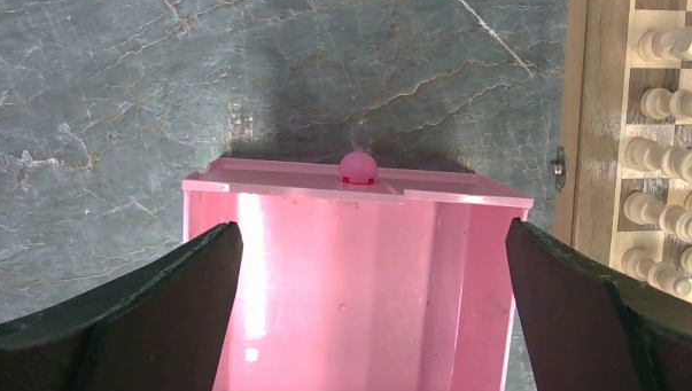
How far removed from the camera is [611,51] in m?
0.252

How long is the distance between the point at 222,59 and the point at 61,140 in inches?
3.73

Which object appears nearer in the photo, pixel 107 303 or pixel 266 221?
pixel 107 303

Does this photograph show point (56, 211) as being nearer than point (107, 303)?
No

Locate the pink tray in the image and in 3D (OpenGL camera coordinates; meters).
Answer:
[356, 190], at (0.005, 0.002, -0.211)

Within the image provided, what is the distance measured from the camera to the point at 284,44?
265 millimetres

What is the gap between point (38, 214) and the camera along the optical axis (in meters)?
0.277

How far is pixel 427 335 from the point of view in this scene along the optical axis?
0.301 m

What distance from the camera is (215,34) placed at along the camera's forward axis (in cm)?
26.2

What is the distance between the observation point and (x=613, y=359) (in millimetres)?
81

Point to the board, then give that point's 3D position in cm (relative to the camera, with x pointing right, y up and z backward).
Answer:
(585,67), at (13.0, 7.0, -25.7)

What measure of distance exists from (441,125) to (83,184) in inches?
7.80

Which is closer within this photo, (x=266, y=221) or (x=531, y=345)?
(x=531, y=345)

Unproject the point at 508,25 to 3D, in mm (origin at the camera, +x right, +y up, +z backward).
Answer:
(92, 96, -270)

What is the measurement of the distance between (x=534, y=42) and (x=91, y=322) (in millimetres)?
265

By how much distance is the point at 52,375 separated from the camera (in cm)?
6.6

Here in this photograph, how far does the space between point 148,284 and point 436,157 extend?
0.210 m

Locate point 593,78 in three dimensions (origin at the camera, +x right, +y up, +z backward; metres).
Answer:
(0.133, 0.063, -0.254)

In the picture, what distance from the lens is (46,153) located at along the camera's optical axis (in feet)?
0.886
